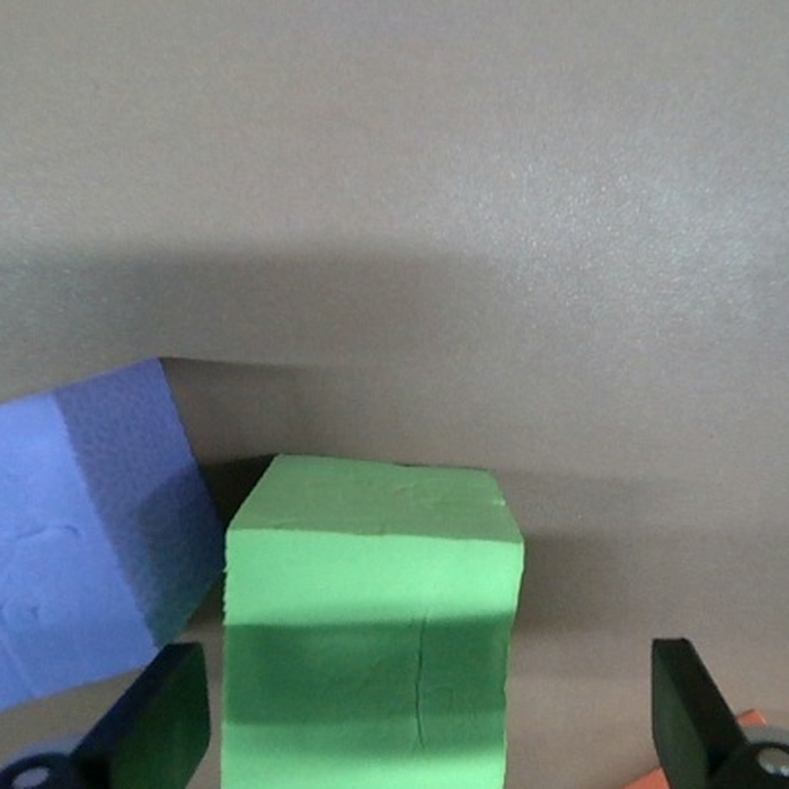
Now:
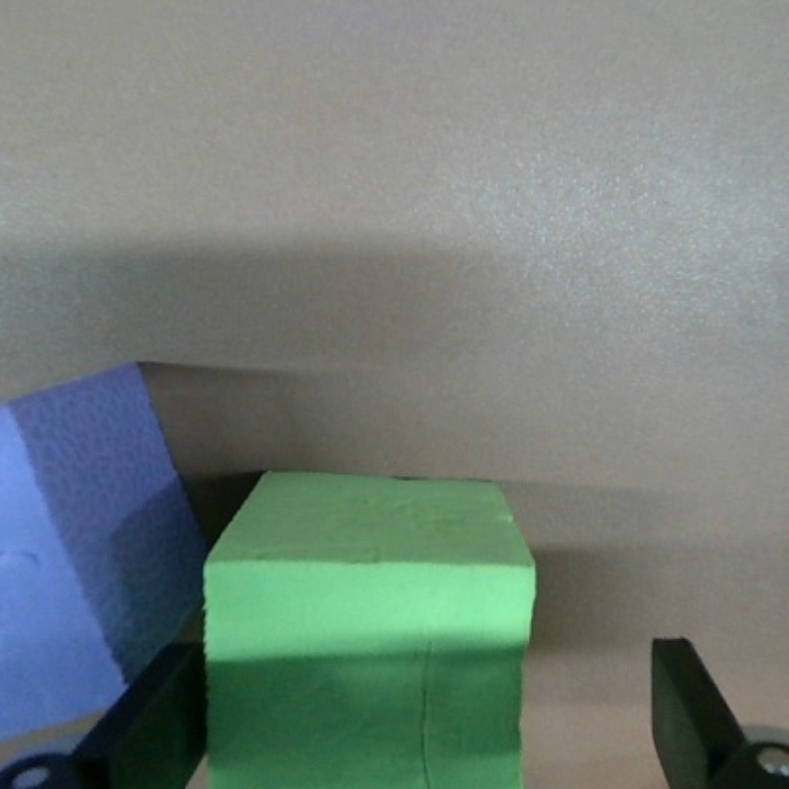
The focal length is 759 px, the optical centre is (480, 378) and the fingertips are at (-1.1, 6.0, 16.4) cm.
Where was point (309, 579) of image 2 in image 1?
[320, 547]
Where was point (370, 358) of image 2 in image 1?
[374, 354]
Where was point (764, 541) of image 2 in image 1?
[741, 525]
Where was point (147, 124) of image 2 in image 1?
[169, 137]
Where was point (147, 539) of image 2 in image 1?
[171, 519]
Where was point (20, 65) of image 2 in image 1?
[51, 82]
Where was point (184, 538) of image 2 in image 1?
[203, 519]
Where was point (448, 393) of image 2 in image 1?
[446, 387]
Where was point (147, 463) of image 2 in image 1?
[169, 450]
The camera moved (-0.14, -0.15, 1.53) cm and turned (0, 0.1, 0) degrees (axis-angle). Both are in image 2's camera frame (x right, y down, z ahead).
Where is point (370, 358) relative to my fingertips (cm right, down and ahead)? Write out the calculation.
In image 1: (374, 354)
Lens distortion: small
Corrected for the turn = (374, 354) rotated by (0, -0.1, 0) degrees = (373, 354)
Shift in y = 354 - 358 = -4 px, too small to triangulate
Depth ≈ 19.0 cm
Right of the camera = (x - centre x) * depth / focal length = (370 - 480) * 19.0 / 759 = -2.8 cm
Down from the camera = (y - centre y) * depth / focal length = (358 - 378) * 19.0 / 759 = -0.5 cm
From the fingertips = (right, down, depth) - fingertips = (-2.8, -0.5, 19.0) - (-1.1, 6.0, 16.4) = (-1.7, -6.5, 2.6) cm
If I closed now, would that point be between the fingertips? no
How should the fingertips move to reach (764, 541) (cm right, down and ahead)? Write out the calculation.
In image 1: (741, 525)
Lens distortion: small
Corrected for the turn = (741, 525) rotated by (0, -0.1, 0) degrees = (740, 525)
Shift in x = 740 - 764 = -24 px
Pixels from centre = 740 - 480 = 260 px
Depth = (focal length * move right - pixels from centre * move ahead) / shift = (759 * (-0.14) - 260 * 1.53) / (-24) = (-106.26 - 397.8) / (-24) = -504.06 / (-24) = 21.0 cm
Right of the camera = (x - centre x) * depth / focal length = (764 - 480) * 21.0 / 759 = 7.9 cm
Down from the camera = (y - centre y) * depth / focal length = (541 - 378) * 21.0 / 759 = 4.5 cm
From the fingertips = (right, down, depth) - fingertips = (7.9, 4.5, 21.0) - (-1.1, 6.0, 16.4) = (9.0, -1.5, 4.6) cm
If I closed now, would that point be between the fingertips? no
